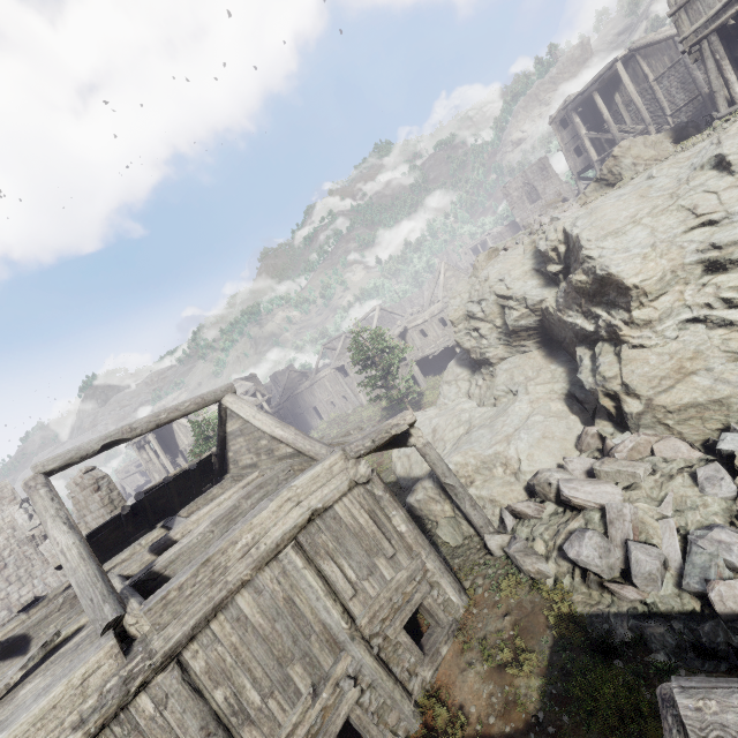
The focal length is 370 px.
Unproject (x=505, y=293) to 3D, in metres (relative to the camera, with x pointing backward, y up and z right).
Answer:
(-14.05, 2.88, 5.20)

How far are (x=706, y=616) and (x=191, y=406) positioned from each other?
1193 cm

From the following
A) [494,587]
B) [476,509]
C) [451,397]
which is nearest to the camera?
[494,587]

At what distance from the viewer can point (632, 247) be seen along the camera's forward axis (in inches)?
355

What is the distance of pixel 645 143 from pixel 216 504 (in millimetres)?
19780

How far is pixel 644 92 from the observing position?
29203mm

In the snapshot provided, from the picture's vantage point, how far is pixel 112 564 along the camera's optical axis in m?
10.3

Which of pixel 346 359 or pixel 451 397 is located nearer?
pixel 451 397

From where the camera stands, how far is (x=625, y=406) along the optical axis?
9.07m

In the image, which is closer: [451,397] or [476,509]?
[476,509]

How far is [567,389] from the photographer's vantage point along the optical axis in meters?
12.4

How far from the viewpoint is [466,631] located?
27.0 feet

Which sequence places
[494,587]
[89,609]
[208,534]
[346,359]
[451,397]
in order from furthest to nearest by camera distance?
1. [346,359]
2. [451,397]
3. [494,587]
4. [208,534]
5. [89,609]

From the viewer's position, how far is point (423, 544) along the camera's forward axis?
8547 millimetres

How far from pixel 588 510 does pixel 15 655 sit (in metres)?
13.7

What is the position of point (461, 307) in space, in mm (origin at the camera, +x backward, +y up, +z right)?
(-16891, 2824, 4249)

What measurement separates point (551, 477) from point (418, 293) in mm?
54411

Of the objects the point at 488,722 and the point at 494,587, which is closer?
the point at 488,722

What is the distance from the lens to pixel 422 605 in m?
8.27

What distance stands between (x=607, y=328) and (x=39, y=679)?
526 inches

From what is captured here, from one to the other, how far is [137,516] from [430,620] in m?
9.80

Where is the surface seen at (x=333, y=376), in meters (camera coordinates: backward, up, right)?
(-43.84, -0.89, -4.18)

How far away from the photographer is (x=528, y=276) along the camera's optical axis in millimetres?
13633
